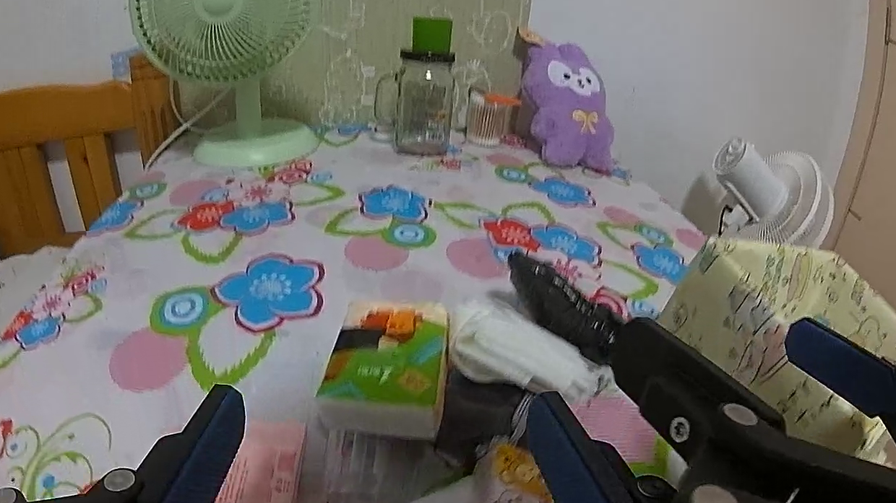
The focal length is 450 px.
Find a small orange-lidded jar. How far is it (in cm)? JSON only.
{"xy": [487, 120], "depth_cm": 61.9}
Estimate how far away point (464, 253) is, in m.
0.375
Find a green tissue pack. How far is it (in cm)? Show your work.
Pixel: (386, 369)
Opposite edges: (328, 362), (445, 374)
Span in pixels = √((445 − 328)² + (374 − 362)²) = 118 px
True span ≈ 5.4 cm
Depth = focal length × true span ÷ span in pixels = 450 × 5.4 ÷ 118 = 20.6 cm
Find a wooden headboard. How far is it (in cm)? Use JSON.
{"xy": [10, 159], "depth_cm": 60.2}
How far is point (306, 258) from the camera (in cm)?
36.0
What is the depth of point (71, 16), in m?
0.514
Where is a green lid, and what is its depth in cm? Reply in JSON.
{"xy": [432, 35], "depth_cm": 50.3}
